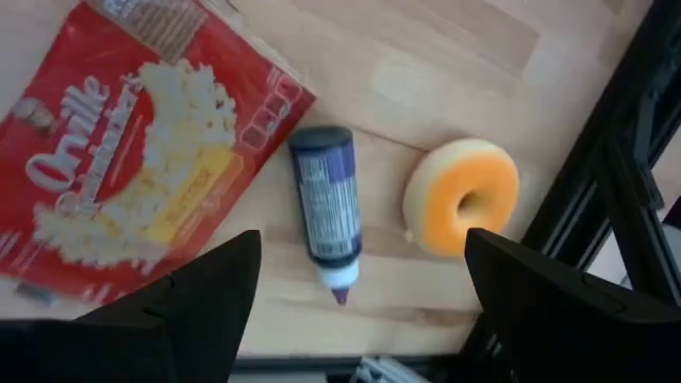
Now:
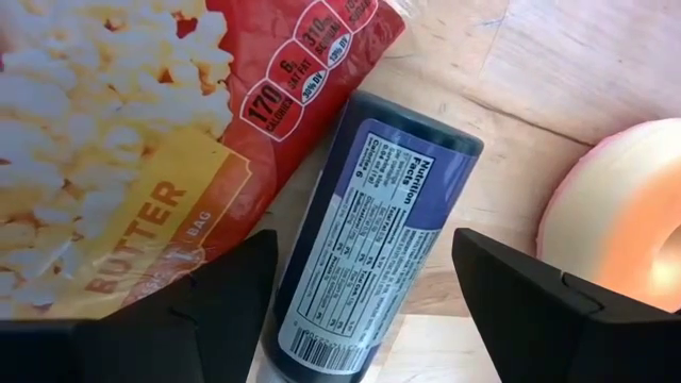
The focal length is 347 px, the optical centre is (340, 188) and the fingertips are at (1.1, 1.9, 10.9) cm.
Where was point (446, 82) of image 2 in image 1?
[343, 121]
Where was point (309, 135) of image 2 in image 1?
[270, 148]
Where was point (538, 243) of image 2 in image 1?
[402, 206]
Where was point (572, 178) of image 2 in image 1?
[416, 169]
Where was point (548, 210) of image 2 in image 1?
[407, 187]
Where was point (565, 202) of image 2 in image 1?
[411, 182]
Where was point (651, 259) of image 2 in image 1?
[451, 211]
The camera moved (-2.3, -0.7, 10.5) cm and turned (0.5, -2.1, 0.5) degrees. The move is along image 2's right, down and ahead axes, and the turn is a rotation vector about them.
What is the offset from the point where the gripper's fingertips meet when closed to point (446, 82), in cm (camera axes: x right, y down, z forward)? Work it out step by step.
In image 1: (343, 121)
Lens distortion: small
Without the rotation = (343, 121) rotated by (-0.5, 2.1, -0.5) degrees = (355, 124)
Parallax in x = 355 − 446 = -91 px
Pixels from centre = 355 − 340 = 15 px
Depth = (focal length × move right − pixels from centre × move ahead) ÷ parallax = (347 × (-2.3) − 15 × 10.5) ÷ (-91) = (-798.1 − 157.5) ÷ (-91) = -955.6 ÷ (-91) = 10.5 cm
Right of the camera = (x − centre x) × depth ÷ focal length = (446 − 340) × 10.5 ÷ 347 = 3.2 cm
Down from the camera = (y − centre y) × depth ÷ focal length = (82 − 188) × 10.5 ÷ 347 = -3.2 cm
From the fingertips = (right, down, depth) − fingertips = (3.2, -3.2, 10.5) − (1.1, 1.9, 10.9) = (2.1, -5.1, -0.4) cm
Is that point where the fingertips would close? no
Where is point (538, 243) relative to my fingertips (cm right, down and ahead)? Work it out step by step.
In image 1: (402, 206)
Lens distortion: small
Without the rotation = (402, 206) rotated by (-0.5, 2.1, -0.5) degrees = (415, 209)
Parallax in x = 415 − 538 = -123 px
Pixels from centre = 415 − 340 = 75 px
Depth = (focal length × move right − pixels from centre × move ahead) ÷ parallax = (347 × (-2.3) − 75 × 10.5) ÷ (-123) = (-798.1 − 787.5) ÷ (-123) = -1585.6 ÷ (-123) = 12.9 cm
Right of the camera = (x − centre x) × depth ÷ focal length = (538 − 340) × 12.9 ÷ 347 = 7.4 cm
Down from the camera = (y − centre y) × depth ÷ focal length = (243 − 188) × 12.9 ÷ 347 = 2.0 cm
From the fingertips = (right, down, depth) − fingertips = (7.4, 2.0, 12.9) − (1.1, 1.9, 10.9) = (6.3, 0.1, 2.0) cm
Is that point where the fingertips would close? no
